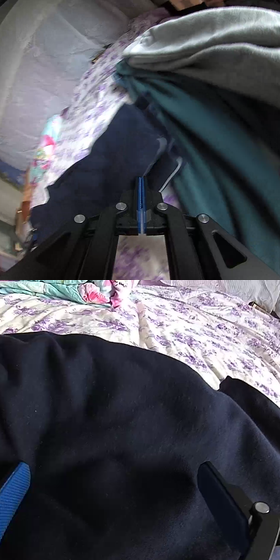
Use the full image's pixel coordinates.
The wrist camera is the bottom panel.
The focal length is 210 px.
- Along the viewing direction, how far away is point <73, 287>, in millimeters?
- 346 mm.
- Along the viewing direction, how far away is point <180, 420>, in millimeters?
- 132 mm.
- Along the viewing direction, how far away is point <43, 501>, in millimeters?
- 93 mm.
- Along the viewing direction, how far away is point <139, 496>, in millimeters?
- 106 mm.
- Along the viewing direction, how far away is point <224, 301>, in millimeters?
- 630 mm.
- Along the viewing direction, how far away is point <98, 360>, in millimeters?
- 137 mm.
